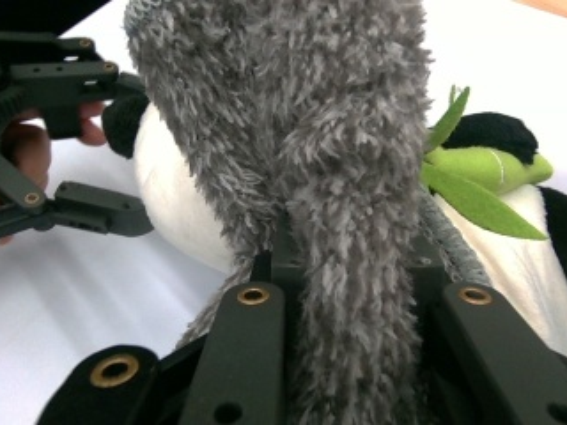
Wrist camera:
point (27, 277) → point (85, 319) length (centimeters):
6.6
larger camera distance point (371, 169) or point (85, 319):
point (85, 319)
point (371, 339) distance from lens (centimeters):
6.9
